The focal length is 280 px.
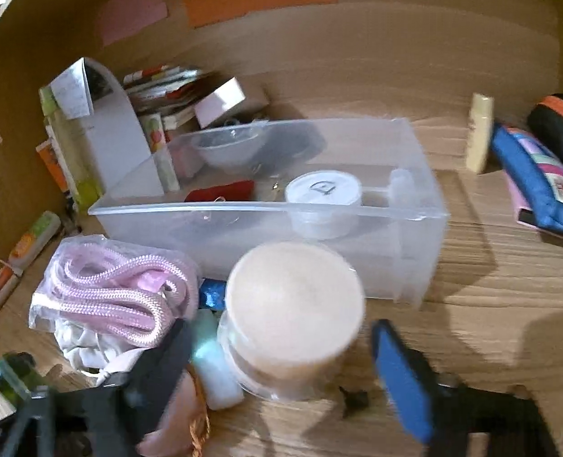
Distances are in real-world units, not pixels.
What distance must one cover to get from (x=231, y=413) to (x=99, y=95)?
375 mm

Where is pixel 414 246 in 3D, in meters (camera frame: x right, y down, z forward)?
(0.074, 0.009, 0.144)

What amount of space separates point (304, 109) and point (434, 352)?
0.335m

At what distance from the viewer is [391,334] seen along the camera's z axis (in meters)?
0.092

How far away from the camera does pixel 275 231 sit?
0.549 ft

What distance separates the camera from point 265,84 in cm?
35.5

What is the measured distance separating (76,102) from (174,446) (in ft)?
1.177

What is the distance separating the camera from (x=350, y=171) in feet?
0.978

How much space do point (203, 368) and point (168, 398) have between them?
70 millimetres

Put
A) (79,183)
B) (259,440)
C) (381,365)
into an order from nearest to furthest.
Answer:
(381,365), (259,440), (79,183)

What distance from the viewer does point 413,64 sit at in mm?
281

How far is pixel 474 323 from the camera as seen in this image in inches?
5.74

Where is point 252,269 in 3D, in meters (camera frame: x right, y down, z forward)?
(-0.011, 0.016, 0.109)

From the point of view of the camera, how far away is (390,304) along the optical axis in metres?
0.174

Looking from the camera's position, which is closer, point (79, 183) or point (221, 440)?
point (221, 440)

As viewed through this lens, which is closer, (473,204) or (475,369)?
(475,369)

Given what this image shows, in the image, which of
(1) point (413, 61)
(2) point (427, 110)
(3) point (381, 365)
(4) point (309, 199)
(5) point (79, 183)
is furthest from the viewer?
(5) point (79, 183)

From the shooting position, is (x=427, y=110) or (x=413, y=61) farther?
(x=427, y=110)

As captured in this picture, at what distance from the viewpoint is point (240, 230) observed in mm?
173

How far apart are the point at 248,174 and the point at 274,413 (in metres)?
0.270

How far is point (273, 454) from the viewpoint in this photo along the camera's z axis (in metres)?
0.108

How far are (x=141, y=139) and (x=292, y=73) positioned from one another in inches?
8.40

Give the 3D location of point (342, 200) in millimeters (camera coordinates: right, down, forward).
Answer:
(49, -22, 219)
